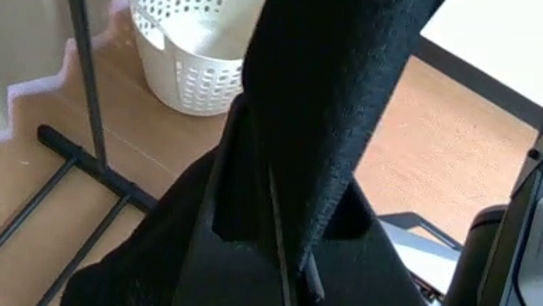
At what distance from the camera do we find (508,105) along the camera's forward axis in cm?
159.3

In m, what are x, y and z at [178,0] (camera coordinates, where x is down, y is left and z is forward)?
(-0.440, 0.266, 1.267)

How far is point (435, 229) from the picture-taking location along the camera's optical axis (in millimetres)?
1070

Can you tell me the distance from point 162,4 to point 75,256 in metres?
0.701

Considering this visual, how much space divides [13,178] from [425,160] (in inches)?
45.99

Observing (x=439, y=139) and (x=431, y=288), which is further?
(x=439, y=139)

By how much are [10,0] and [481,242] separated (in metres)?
0.921

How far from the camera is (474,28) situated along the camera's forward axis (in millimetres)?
1439

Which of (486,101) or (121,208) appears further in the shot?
(486,101)

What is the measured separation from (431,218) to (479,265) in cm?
88.0

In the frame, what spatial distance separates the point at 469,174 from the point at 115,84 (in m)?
1.101

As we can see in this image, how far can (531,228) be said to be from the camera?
1.423 ft

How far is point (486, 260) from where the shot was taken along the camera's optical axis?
496 mm

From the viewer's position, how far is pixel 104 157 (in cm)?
101.7

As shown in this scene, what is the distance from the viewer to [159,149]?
47.43 inches

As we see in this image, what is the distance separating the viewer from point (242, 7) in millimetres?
1318

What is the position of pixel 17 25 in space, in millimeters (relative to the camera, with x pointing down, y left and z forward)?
(-276, 552, 930)

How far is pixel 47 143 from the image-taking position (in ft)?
3.716

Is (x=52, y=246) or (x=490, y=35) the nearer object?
(x=52, y=246)

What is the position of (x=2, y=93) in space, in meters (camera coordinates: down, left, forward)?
(-0.142, 0.643, 1.030)

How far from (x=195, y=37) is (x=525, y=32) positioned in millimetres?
984
